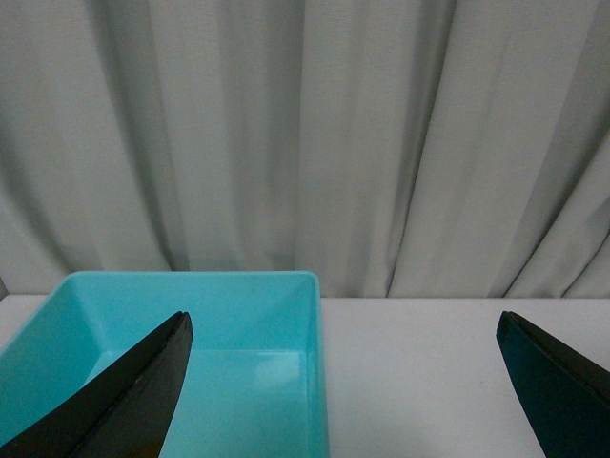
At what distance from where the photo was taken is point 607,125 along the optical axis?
380 mm

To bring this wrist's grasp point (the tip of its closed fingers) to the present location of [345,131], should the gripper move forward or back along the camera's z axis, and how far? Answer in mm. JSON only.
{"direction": "forward", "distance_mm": 261}

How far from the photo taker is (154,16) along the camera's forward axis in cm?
31.1

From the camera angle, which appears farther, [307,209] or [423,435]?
[307,209]

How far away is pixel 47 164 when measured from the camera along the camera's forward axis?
391mm

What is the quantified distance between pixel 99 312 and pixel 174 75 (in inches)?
9.55

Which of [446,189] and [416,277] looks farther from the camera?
[416,277]

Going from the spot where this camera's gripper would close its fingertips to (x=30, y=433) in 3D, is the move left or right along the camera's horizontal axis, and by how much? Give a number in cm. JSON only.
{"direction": "left", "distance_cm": 5.3}

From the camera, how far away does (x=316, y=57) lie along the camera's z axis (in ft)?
1.060

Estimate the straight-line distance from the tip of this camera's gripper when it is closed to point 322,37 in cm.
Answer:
28.1

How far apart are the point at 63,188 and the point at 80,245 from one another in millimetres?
78

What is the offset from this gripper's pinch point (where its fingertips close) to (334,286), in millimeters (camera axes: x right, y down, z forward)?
(29, 45, 387)

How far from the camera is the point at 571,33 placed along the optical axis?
318mm

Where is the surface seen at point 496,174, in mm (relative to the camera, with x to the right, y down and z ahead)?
(195, -61, 385)

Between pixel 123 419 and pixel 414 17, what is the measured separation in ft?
1.134

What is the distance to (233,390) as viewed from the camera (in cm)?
37.7

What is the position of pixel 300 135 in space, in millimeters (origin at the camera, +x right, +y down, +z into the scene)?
(-4, -95, 365)

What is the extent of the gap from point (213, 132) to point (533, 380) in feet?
1.087

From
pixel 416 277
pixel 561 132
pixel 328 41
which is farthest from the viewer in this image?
pixel 416 277

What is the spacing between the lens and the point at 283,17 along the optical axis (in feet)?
1.060

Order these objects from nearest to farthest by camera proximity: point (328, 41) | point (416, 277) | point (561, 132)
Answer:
point (328, 41), point (561, 132), point (416, 277)

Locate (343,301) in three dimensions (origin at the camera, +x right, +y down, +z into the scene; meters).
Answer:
(0.051, 0.088, 0.496)

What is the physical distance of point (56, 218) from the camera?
43.2cm

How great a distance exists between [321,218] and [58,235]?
0.311 meters

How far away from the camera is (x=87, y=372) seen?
37.9 cm

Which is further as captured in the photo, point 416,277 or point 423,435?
point 416,277

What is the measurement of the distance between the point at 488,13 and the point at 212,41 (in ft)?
0.744
